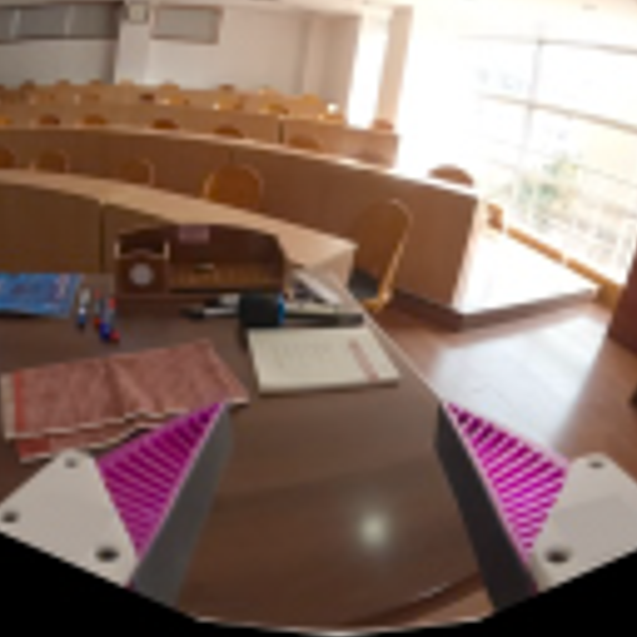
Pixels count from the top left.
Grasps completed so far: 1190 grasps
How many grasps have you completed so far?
1190 grasps
What distance separates point (226, 286) from point (196, 146) (cm)? Round it.
248
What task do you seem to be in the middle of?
Perhaps tidying or handling desk items
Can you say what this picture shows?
A gripper with pink ribbed fingers is held open over a brown desk with a reddish cloth, a notebook, pens and a wooden organizer, in a lecture hall.
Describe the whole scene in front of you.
Your open gripper is above a dark brown desk holding a reddish cloth, a pale notebook, some markers, a blue item and a wooden organizer with a small round clock face. Beyond it, curved rows of wooden desks and chairs fill a lecture hall. Bright light comes through large windows on the right.
